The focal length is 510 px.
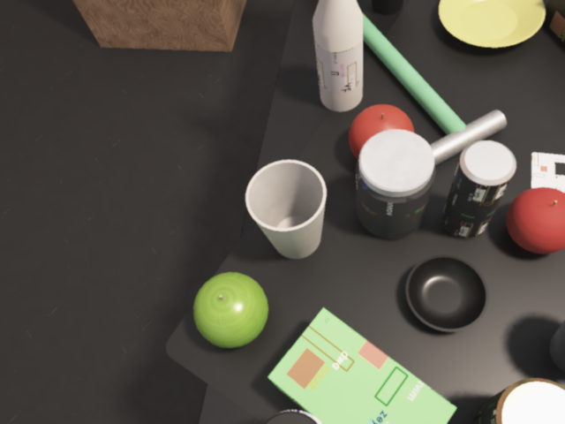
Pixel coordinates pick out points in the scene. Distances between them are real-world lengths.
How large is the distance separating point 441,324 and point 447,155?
215 millimetres

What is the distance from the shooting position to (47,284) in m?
1.524

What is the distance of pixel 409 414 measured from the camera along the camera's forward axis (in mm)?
475

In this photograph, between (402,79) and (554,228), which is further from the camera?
(402,79)

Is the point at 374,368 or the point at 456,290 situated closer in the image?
the point at 374,368

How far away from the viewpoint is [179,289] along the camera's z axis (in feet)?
4.791

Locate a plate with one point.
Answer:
[492,20]

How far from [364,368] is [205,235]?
42.43 inches

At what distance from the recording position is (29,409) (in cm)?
136.1

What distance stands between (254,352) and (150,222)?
106.7 cm

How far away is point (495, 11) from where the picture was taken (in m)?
0.764

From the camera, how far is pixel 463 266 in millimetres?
579

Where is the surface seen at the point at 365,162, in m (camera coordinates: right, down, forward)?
(0.088, -0.053, 0.543)

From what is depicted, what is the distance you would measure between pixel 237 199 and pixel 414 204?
1.061 m

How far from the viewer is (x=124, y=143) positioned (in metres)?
1.730

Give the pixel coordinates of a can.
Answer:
(478, 187)

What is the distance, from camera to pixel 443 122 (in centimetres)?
66.8

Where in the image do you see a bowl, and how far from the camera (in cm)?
(447,293), 58.2 cm

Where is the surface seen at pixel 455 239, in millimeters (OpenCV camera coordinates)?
(206, 33, 614)

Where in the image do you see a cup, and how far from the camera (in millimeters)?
(289, 206), 635 millimeters
